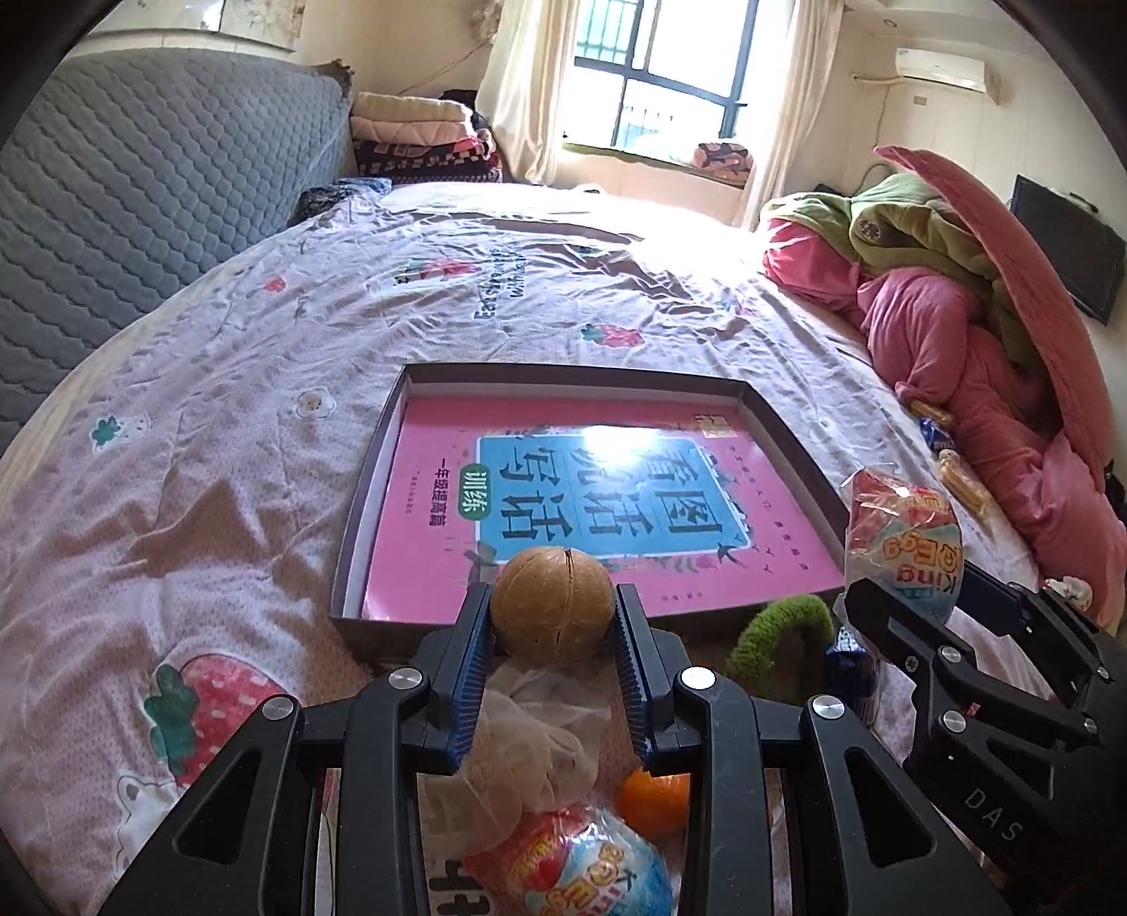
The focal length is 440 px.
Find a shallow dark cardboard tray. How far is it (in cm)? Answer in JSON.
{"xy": [367, 508], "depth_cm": 22.8}
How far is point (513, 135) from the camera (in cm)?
183.3
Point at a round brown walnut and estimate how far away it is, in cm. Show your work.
Position in the image: (551, 607)
Endpoints: (491, 603), (614, 610)
Size in the image = sqrt((614 - 491)^2 + (610 - 603)^2) = 123 px
Physical size ≈ 2.9 cm
Distance = focal length * physical size / size in the image = 440 * 2.9 / 123 = 10.4 cm
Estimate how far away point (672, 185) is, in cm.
229.1
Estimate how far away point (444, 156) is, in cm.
136.5
